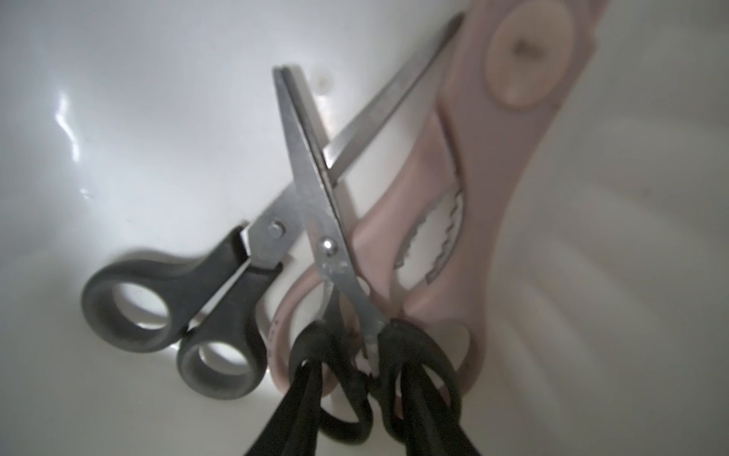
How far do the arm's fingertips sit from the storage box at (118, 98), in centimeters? 11.1 cm
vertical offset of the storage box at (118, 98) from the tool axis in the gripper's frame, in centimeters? 8.6 cm up
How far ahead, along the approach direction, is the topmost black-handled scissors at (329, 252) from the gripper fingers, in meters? 0.006 m
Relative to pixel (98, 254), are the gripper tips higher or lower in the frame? lower
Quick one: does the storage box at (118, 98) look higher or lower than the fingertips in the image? higher
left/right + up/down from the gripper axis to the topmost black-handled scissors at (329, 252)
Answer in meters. 0.010 m left, then 0.046 m up
